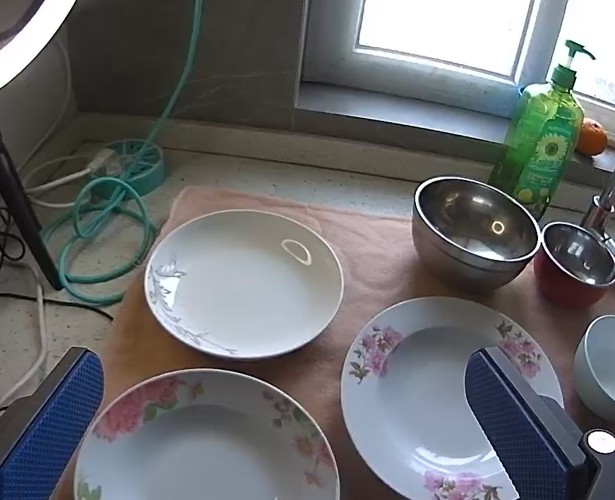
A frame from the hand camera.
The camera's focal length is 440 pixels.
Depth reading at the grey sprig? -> 0.351m.
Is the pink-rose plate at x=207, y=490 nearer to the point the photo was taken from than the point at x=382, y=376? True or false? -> True.
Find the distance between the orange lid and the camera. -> Not in this picture.
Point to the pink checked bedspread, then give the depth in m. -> Not found.
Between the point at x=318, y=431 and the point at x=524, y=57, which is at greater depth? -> The point at x=524, y=57.
